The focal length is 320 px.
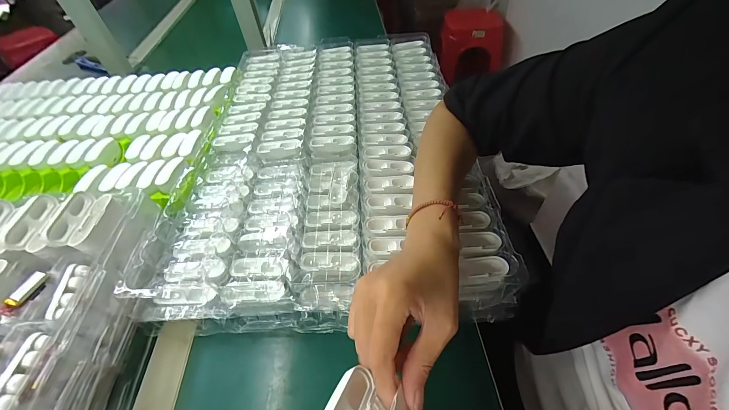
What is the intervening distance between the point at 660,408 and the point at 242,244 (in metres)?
0.392

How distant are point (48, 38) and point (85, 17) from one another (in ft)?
5.343

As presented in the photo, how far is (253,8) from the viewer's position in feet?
2.412

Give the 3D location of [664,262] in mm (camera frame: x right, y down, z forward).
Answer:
(180, 34, 192)

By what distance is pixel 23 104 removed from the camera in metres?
0.642

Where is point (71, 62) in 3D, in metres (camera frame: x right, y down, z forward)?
(-0.776, -0.377, 0.850)

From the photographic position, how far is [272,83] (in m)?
0.611

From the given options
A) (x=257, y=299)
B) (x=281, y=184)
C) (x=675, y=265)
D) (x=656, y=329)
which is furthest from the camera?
(x=281, y=184)

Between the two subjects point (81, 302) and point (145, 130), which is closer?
point (81, 302)

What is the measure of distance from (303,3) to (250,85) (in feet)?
3.092

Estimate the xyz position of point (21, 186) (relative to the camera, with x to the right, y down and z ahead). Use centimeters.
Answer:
(-55.7, -3.1, 52.0)

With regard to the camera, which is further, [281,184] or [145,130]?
[145,130]

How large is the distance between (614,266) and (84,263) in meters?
0.467

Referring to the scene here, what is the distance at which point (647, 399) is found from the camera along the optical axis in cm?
23.7

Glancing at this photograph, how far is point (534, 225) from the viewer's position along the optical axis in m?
1.145

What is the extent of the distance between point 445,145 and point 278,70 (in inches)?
17.47

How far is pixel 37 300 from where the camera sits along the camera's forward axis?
307mm

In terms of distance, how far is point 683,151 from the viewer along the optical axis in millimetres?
172

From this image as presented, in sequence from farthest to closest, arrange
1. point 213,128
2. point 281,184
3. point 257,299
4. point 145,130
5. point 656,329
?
point 145,130 → point 213,128 → point 281,184 → point 257,299 → point 656,329

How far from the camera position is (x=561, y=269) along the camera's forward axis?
259mm

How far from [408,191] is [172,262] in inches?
11.01

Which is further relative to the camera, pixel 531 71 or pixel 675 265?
pixel 531 71

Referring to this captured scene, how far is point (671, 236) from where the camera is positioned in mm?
186
